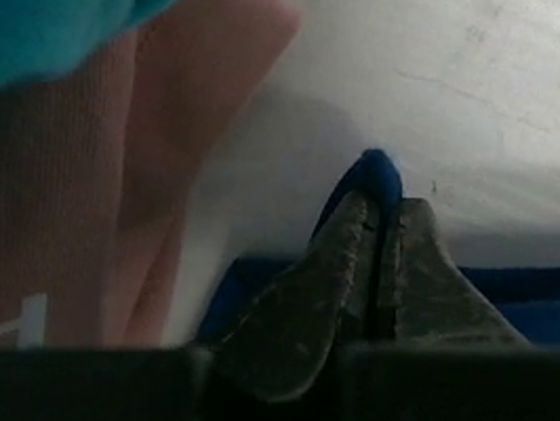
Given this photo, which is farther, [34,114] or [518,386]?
[34,114]

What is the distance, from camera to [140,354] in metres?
0.04

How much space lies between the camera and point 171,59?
133 mm

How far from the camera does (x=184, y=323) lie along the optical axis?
178 mm

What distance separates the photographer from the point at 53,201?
0.12 metres

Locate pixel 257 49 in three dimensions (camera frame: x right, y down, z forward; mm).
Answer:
(-3, -26, 133)

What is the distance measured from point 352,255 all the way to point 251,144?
0.06m

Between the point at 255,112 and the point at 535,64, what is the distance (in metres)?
0.05

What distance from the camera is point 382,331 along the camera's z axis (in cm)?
8.9

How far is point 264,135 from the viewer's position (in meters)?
0.16

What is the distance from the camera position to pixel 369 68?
0.506 feet

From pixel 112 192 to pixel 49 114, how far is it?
1.9 cm

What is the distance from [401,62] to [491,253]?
0.04m

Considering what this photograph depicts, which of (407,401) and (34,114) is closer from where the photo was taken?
(407,401)

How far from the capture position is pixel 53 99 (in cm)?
11.4

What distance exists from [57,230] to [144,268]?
40 mm

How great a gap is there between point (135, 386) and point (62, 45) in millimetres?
54

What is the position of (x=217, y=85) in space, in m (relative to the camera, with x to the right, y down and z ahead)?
(-0.010, -0.021, 0.137)

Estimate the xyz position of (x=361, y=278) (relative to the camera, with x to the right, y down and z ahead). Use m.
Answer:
(0.010, 0.008, 0.104)

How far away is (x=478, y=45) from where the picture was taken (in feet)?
0.50
